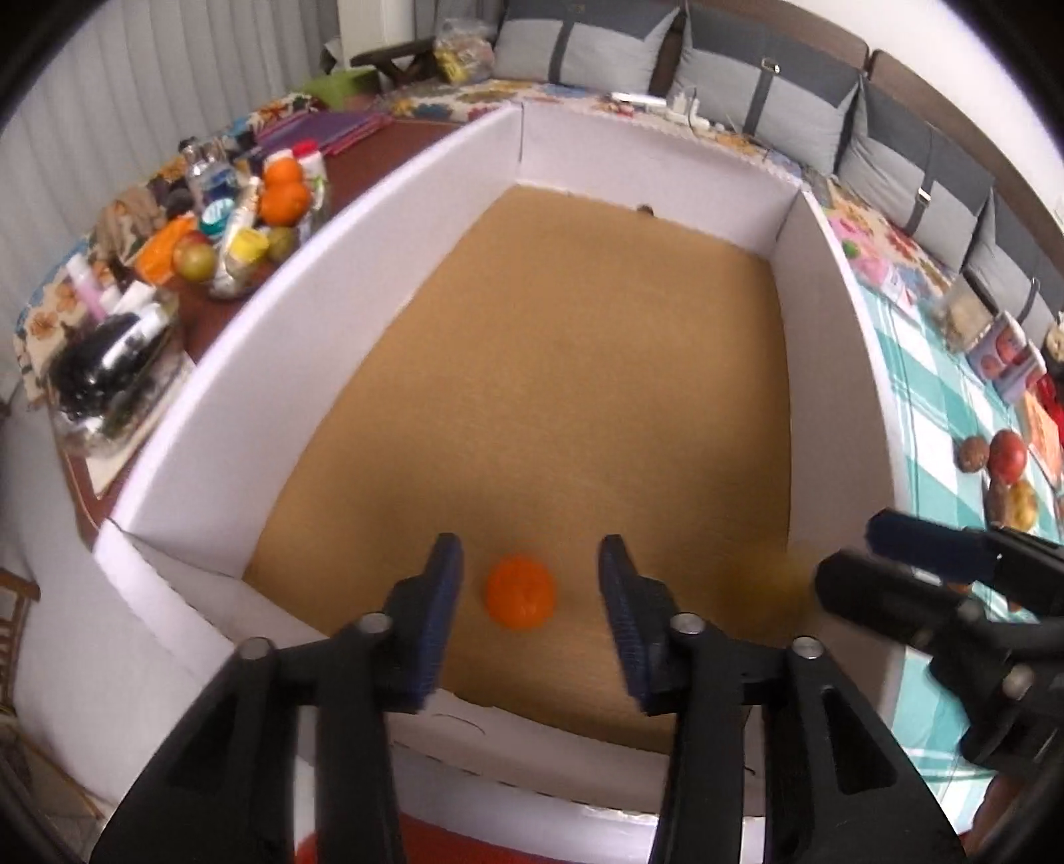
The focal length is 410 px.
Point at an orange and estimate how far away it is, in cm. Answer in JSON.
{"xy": [519, 591], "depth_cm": 17.3}
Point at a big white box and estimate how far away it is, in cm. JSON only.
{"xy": [279, 346], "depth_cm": 16.6}
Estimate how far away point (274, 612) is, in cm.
16.6
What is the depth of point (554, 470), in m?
0.225
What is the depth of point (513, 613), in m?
0.171
